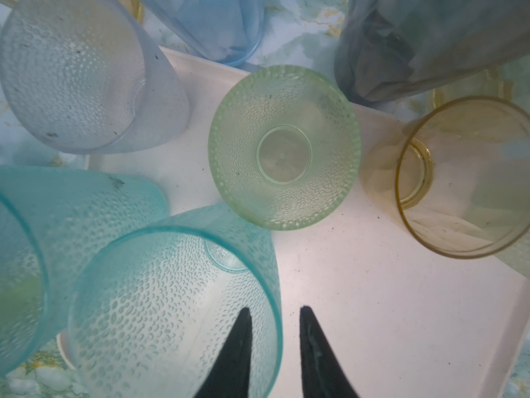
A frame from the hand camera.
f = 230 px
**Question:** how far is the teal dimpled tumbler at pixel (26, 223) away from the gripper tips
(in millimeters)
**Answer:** 96

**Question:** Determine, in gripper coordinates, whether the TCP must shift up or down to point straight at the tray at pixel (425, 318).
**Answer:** down

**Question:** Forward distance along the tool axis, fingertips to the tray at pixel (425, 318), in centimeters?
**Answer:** 6.6

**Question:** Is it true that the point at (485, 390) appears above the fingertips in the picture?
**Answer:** no

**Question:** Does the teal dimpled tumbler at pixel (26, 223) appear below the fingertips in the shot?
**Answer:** no

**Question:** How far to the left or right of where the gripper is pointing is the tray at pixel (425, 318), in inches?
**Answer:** 5.2 right

